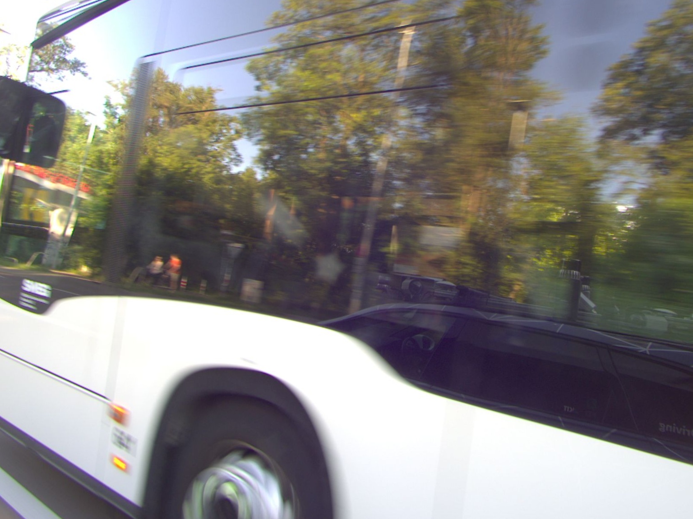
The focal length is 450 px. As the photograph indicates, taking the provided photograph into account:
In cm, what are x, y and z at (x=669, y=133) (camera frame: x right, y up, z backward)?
(78, 30, -103)

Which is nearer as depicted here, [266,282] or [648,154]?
[648,154]

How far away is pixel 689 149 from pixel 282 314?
6.30 ft

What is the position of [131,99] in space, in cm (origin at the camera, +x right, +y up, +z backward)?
(-109, 79, -239)

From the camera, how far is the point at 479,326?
290 cm

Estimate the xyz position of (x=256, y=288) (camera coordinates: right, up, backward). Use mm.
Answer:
(-428, -134, -2161)

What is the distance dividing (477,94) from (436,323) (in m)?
2.48

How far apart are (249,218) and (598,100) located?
1.40 meters

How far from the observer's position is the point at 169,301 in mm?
1954

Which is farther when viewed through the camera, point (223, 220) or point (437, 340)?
point (437, 340)

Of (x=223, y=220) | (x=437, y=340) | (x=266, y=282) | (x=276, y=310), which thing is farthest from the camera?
(x=437, y=340)

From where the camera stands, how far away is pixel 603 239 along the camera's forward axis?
107 cm

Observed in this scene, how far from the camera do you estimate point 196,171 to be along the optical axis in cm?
196

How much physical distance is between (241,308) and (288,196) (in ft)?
1.87

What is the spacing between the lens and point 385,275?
1.61 m

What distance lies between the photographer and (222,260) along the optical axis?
1.89 meters

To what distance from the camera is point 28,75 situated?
2508mm

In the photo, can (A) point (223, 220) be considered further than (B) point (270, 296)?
No

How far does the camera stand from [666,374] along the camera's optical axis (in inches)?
112

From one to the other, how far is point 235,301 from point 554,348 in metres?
1.76

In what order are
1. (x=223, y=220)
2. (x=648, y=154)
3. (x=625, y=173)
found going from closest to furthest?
(x=648, y=154), (x=625, y=173), (x=223, y=220)

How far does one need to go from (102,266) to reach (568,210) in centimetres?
239

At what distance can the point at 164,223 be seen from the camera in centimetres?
251
